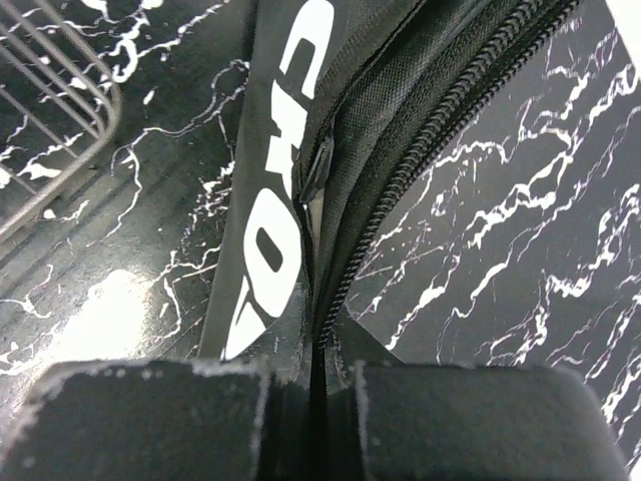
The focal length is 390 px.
Give me the range from the camera to point x=466, y=191. (Unit: centimetres) Tell me briefly.
Answer:
That's 35.0 cm.
Guess how far point x=100, y=96 is from the lens. (Unit: centimetres) Tell me briefly.
Answer:
That's 24.2 cm.
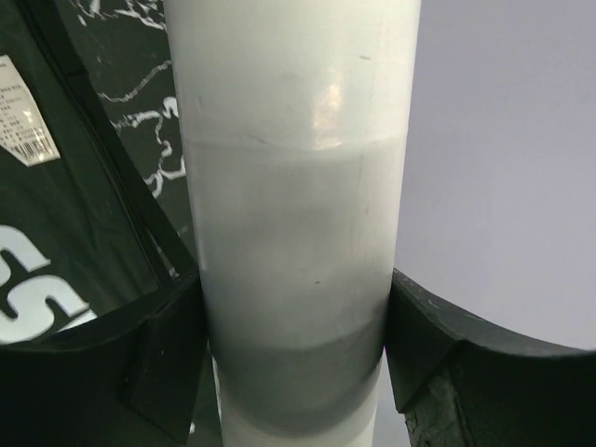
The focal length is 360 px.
Give me the range from the camera to point x=480, y=322. (Unit: centimetres) Tell me briefly.
Answer:
That's 9.0 cm.
Guess how far point x=294, y=287 is from the lens. (Unit: centimetres) Tell me briefly.
Answer:
That's 9.2 cm.
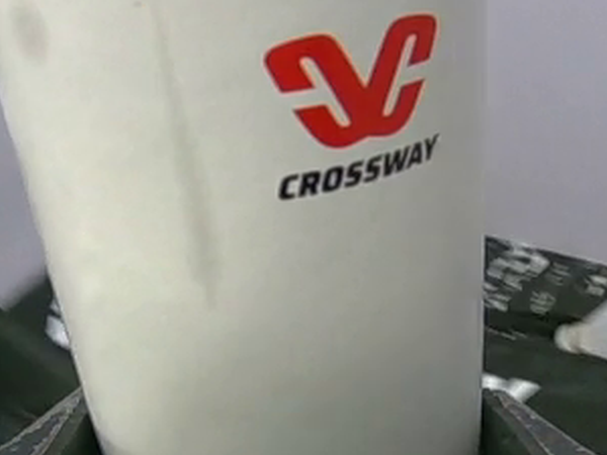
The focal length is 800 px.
Give me the range from the camera to point x=603, y=187. (Unit: centimetres) Tell me briefly.
Answer:
That's 72.3 cm.
Guess how far point x=508, y=259 is from the lens. (Unit: centimetres) Tell me briefly.
Answer:
That's 80.3 cm.
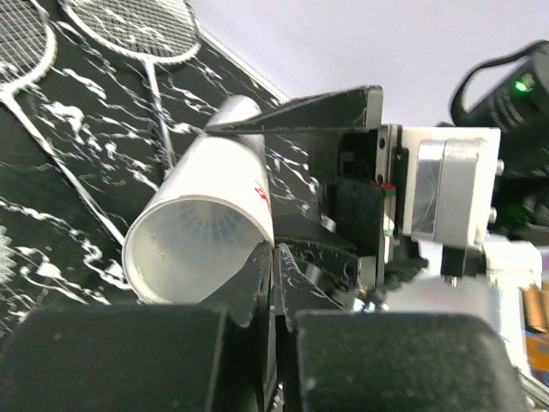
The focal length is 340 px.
Give me the range from the camera to point x=153, y=290. (Unit: centimetres) Tell me briefly.
Answer:
That's 15.6 cm.
Guess how far point x=226, y=168 is from the lens. (Unit: centimetres) Tell me briefly.
Answer:
That's 17.0 cm.
